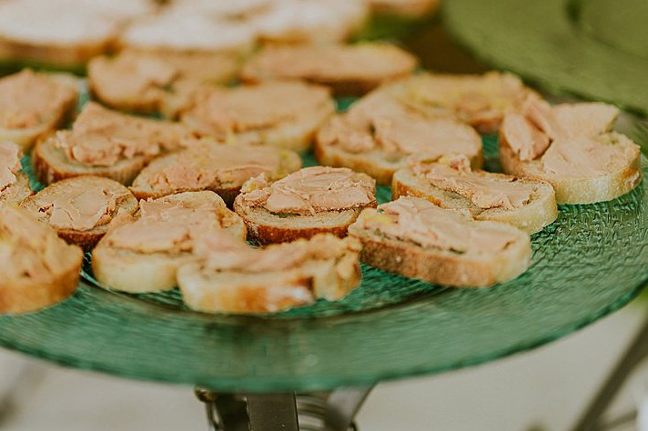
[request] Report the longest visible dimension of the baguette slice near (440, 244).
[reply] About 0.075 m, I think.
[request] Give the depth of the baguette slice near (440, 244) relative to the camera.
[reply] 0.633 m, roughly.
